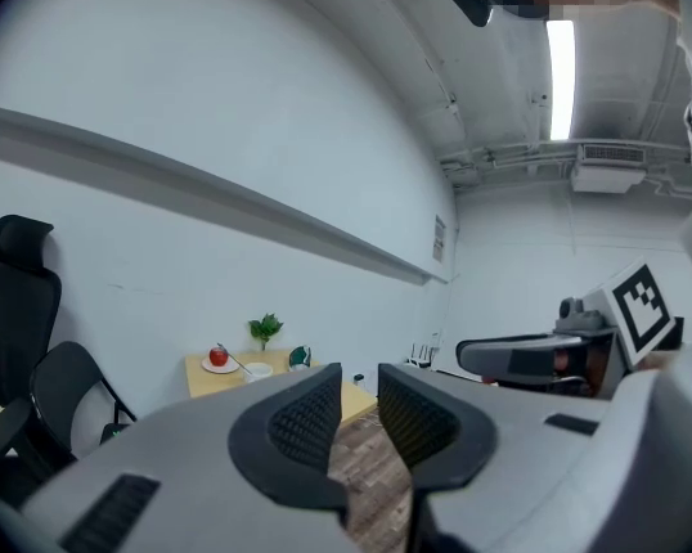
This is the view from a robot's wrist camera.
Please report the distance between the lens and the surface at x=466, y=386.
The camera is 0.072 m from the surface at x=466, y=386.
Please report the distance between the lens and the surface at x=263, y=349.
The camera is 1.009 m from the surface at x=263, y=349.
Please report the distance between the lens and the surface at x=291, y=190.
The camera is 0.897 m from the surface at x=291, y=190.
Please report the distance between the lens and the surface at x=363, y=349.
The camera is 1.636 m from the surface at x=363, y=349.
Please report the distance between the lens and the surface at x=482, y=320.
The camera is 2.394 m from the surface at x=482, y=320.
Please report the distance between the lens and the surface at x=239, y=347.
The camera is 0.921 m from the surface at x=239, y=347.
